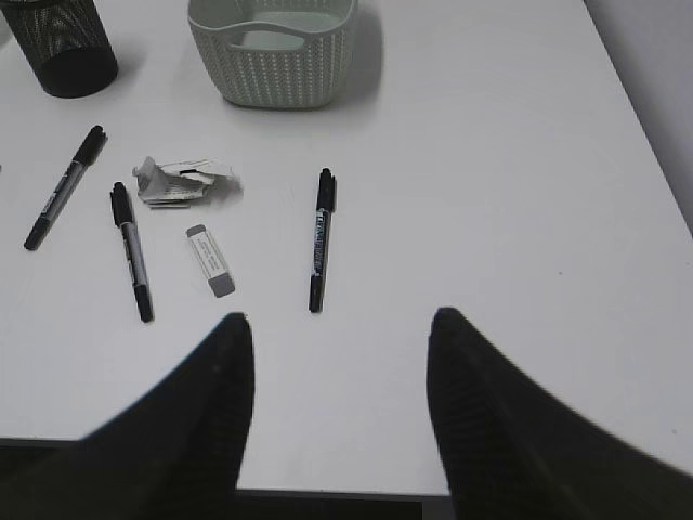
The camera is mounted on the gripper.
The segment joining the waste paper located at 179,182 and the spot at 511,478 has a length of 41.4 centimetres.
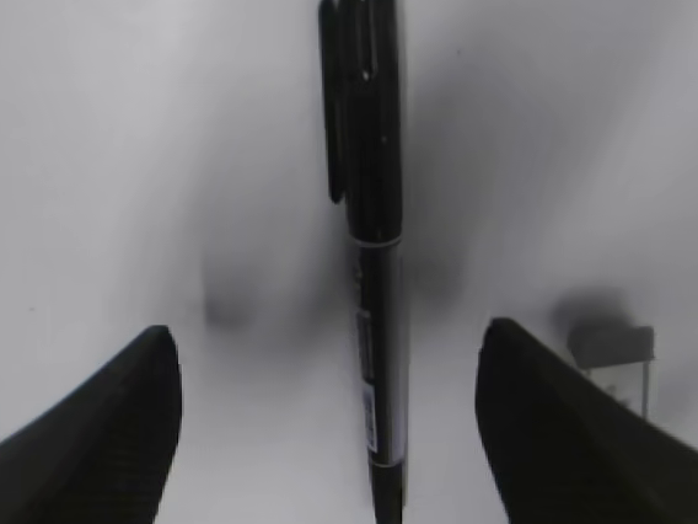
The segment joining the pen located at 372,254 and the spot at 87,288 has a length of 6.3 centimetres.
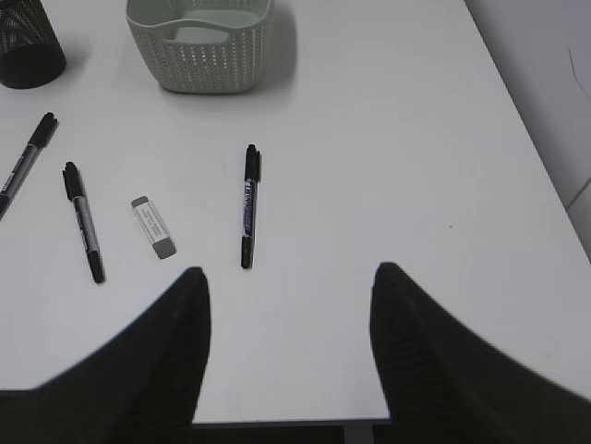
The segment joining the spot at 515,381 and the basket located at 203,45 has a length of 44.0 centimetres.
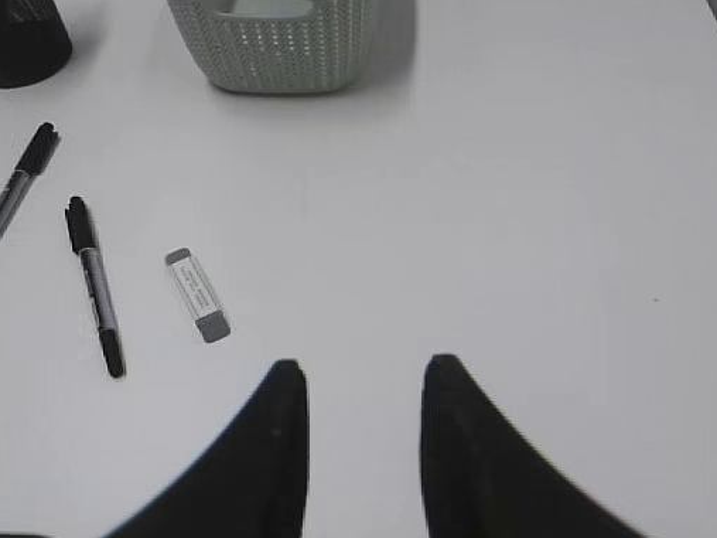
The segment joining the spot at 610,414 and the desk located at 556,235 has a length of 11.8 centimetres.
